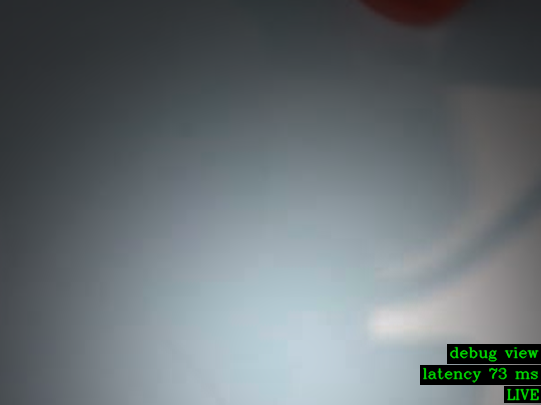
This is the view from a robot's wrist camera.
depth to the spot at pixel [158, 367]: 0.117 m.
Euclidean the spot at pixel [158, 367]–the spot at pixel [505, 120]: 0.063 m.
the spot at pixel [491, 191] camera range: 0.122 m.
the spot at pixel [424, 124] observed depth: 0.122 m.
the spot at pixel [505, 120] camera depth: 0.123 m.
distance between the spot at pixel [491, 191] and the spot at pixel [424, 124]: 0.014 m.
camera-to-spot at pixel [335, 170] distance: 0.121 m.
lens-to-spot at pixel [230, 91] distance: 0.120 m.
